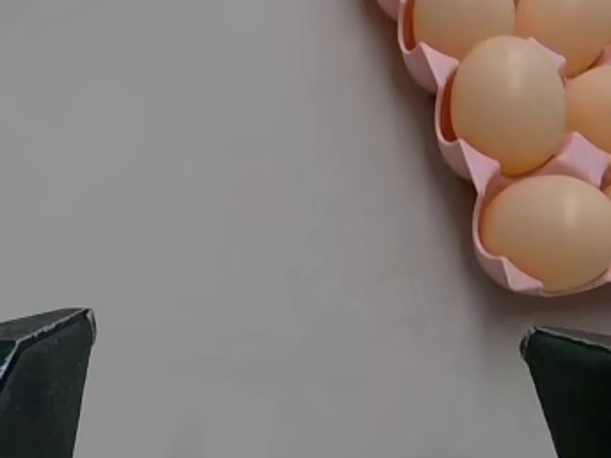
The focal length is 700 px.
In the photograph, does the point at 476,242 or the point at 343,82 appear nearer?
the point at 476,242

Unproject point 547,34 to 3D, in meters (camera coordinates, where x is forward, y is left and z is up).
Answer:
(0.291, -0.095, 0.076)

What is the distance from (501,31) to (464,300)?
4.31 inches

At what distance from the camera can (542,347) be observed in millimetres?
101

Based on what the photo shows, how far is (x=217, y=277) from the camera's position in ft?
0.75

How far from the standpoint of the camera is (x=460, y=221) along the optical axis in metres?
0.27

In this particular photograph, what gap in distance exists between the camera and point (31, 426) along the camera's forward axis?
7.1cm

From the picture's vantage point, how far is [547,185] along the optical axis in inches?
9.42

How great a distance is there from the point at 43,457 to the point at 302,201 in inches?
7.34

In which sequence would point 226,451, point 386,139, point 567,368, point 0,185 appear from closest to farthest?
point 567,368, point 226,451, point 0,185, point 386,139

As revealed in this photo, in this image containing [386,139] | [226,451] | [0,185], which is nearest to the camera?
[226,451]

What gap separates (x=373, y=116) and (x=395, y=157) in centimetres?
2.2

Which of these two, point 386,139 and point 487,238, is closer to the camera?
point 487,238

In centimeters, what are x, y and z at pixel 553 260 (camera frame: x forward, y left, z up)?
(22.7, -7.8, -1.0)

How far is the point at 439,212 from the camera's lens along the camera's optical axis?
271 mm

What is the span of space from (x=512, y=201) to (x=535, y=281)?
2.8cm

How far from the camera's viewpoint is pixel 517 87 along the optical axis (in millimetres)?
253

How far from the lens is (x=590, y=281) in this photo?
9.22 inches

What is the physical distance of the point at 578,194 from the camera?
23.5cm

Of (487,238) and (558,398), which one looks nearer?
(558,398)

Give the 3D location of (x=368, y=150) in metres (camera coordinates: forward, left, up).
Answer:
(0.281, -0.024, 0.030)

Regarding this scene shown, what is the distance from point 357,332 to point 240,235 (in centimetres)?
5.2
